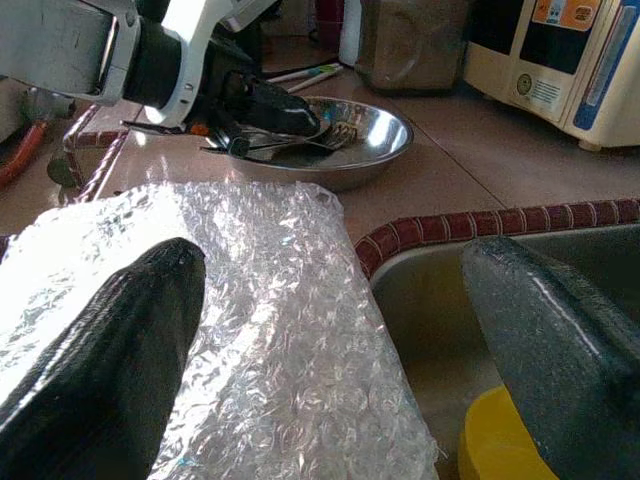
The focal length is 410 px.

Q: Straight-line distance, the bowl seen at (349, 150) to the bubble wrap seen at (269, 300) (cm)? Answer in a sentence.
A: They're about 21.0 centimetres apart.
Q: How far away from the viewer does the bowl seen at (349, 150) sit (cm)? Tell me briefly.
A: Depth: 34.5 centimetres.
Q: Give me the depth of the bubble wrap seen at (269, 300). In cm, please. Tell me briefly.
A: Estimated at 16.7 centimetres.
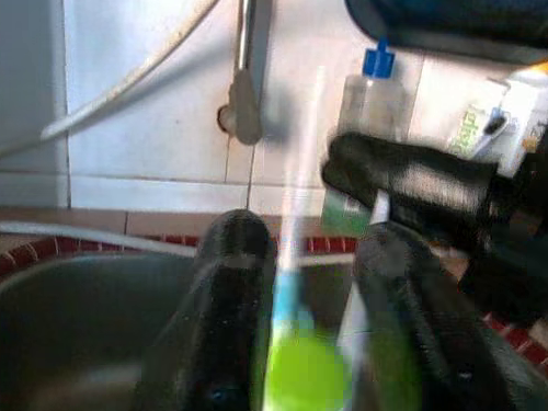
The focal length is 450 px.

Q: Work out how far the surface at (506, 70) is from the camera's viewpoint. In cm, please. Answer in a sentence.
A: It's 54.1 centimetres away.
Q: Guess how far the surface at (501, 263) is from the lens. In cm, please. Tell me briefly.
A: About 14.8 centimetres.
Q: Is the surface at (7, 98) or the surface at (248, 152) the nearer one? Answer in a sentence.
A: It looks like the surface at (7, 98) is nearer.
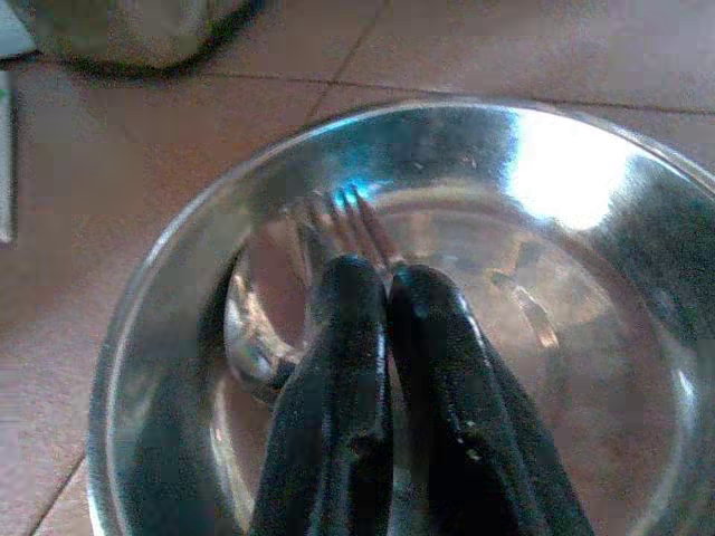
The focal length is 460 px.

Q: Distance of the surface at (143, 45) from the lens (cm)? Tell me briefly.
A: 22.0 centimetres from the camera.
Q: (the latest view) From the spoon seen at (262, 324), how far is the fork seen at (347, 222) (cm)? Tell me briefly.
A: Approximately 4.3 centimetres.
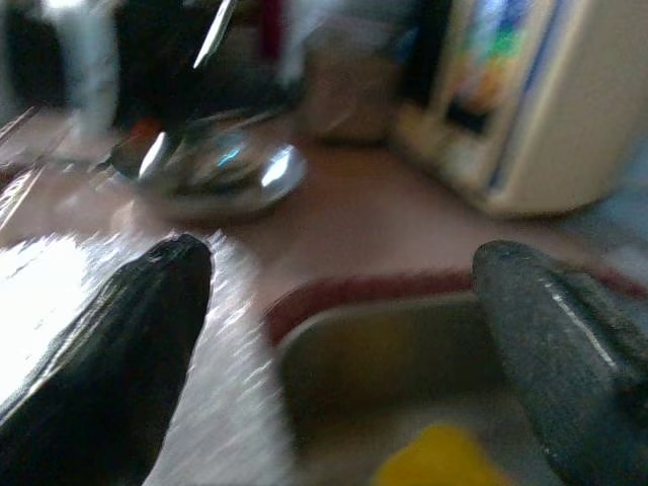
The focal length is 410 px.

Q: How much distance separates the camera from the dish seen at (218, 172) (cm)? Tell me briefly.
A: Roughly 35.0 centimetres.
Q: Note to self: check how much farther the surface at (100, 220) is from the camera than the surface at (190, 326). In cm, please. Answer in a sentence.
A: The gap is 22.1 centimetres.
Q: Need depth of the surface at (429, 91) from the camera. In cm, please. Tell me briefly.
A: Depth: 43.6 centimetres.
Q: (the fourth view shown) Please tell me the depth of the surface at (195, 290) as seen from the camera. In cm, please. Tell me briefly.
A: About 8.9 centimetres.
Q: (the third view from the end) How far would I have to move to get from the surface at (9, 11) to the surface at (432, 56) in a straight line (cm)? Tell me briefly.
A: Approximately 44.6 centimetres.
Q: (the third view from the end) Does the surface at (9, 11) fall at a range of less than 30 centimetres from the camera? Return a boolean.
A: false
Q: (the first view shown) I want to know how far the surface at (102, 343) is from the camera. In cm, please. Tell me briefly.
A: 6.0 centimetres or so.
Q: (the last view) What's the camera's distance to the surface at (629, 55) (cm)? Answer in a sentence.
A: I'd say 31.3 centimetres.
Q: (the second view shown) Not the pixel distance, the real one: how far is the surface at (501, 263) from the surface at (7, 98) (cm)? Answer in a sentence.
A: I'd say 44.1 centimetres.
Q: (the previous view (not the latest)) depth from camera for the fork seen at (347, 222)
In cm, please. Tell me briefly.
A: Somewhere near 14.9 centimetres.
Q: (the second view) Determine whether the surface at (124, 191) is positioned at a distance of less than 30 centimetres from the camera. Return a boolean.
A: false
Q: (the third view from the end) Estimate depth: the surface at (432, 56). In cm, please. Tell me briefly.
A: Around 53.5 centimetres.
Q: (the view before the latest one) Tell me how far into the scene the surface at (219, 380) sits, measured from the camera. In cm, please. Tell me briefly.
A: Close to 13.5 centimetres.
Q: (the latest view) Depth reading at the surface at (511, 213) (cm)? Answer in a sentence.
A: It's roughly 36.2 centimetres from the lens.
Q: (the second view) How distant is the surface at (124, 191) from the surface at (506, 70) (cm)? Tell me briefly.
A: Estimated: 47.6 centimetres.
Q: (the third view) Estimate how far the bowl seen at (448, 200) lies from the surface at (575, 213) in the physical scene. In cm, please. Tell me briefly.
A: ~4.2 centimetres
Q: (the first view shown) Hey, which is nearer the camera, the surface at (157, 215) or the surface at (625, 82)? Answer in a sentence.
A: The surface at (157, 215) is closer to the camera.
